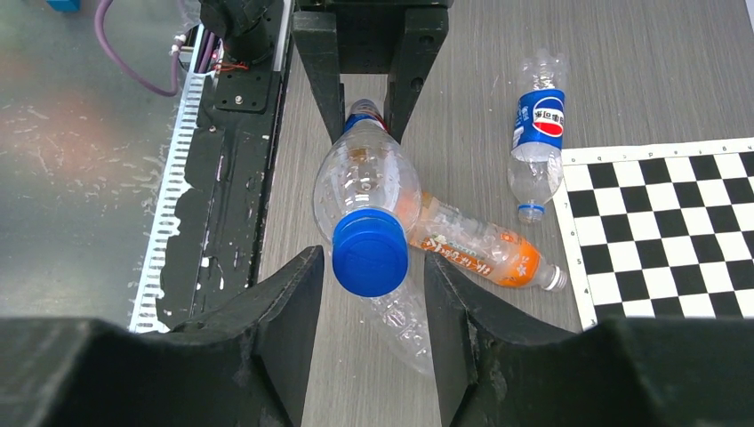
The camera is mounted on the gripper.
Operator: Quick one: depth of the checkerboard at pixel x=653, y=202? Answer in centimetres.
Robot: 50.7
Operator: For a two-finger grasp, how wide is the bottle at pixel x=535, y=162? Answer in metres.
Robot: 0.057
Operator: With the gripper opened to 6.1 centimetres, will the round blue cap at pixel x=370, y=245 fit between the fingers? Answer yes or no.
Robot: yes
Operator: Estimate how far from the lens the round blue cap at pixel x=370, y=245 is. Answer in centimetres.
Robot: 14.3
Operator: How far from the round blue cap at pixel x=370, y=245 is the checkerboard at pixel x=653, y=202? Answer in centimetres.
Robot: 51.8
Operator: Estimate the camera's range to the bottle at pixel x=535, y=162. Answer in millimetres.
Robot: 460
